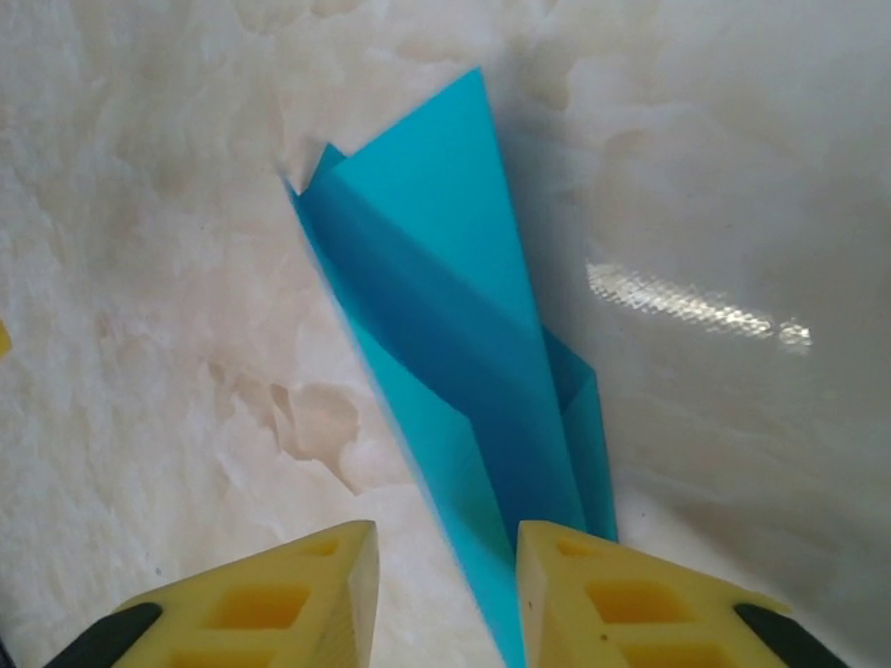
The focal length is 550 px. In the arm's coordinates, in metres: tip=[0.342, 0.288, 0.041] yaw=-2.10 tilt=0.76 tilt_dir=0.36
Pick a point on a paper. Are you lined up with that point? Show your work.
Paper: at (409, 223)
Where the gripper would land if lowered vertically: (521, 508)
Gap right in the image ≈ -0.030 m
Gap up in the image ≈ 0.063 m
Image right, in the arm's axes = (cos(yaw), sin(yaw)) = (cos(-2.10), sin(-2.10)) = (-0.505, -0.863)
Image up, in the arm's axes = (-sin(yaw), cos(yaw)) = (0.863, -0.505)
Move = gap right × image right + gap up × image up = -0.030 × (-0.505, -0.863) + 0.063 × (0.863, -0.505) = (0.070, -0.006) m
New position = tip + move = (0.342, 0.288) + (0.070, -0.006) = (0.412, 0.282) m
Length of the move = √(0.070² + (-0.006)²) = 0.070 m
Lined up (within 0.02 m)? 0.070 ≥ 0.02, so no
